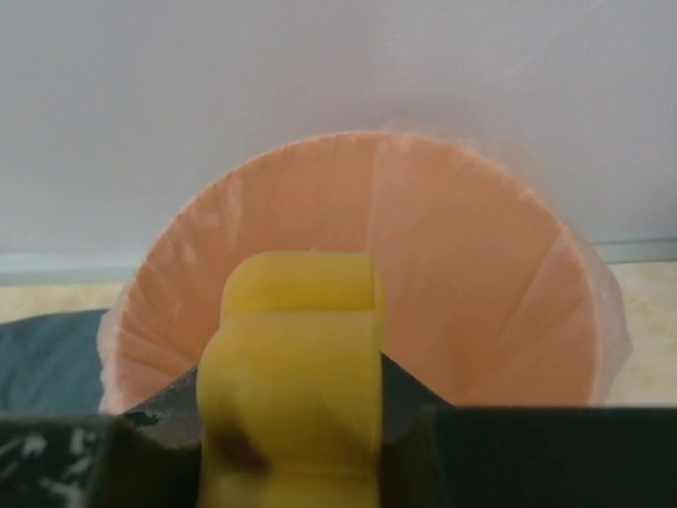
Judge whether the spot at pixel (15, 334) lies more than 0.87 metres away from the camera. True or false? false
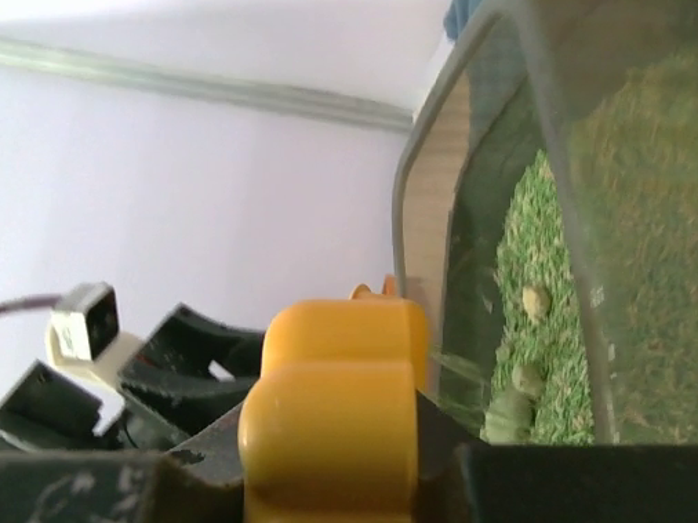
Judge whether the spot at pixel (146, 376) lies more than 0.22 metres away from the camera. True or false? true
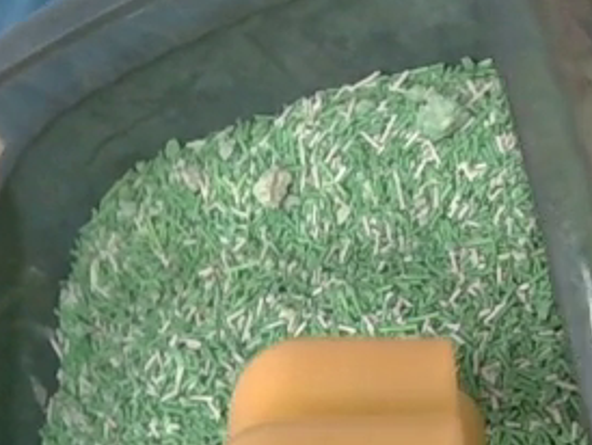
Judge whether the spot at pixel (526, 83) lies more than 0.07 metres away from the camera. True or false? true
